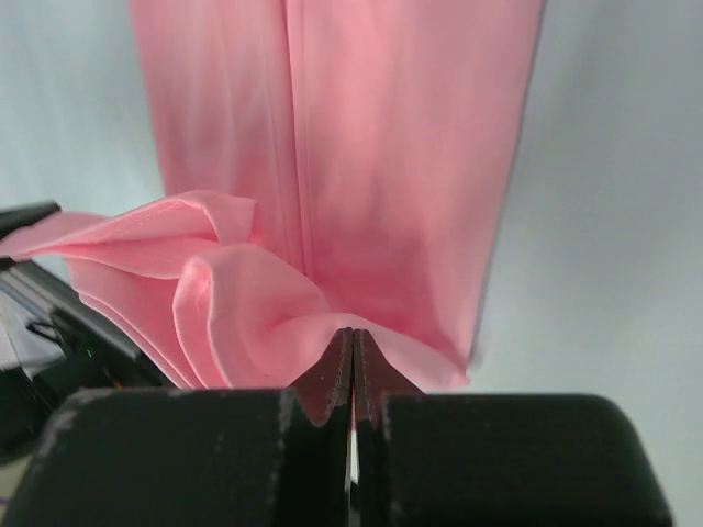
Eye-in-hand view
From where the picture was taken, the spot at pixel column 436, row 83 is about 7.1 inches away.
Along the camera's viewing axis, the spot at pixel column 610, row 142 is 6.4 inches out.
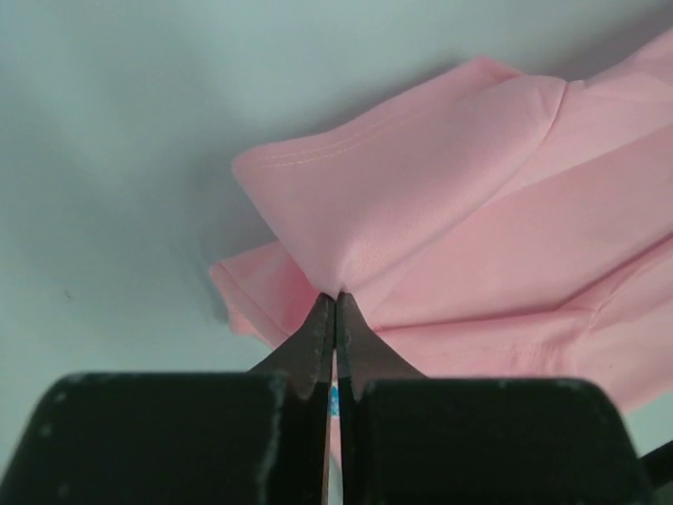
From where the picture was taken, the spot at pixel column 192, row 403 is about 1.3 inches away.
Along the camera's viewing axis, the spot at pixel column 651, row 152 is 10.4 inches out.
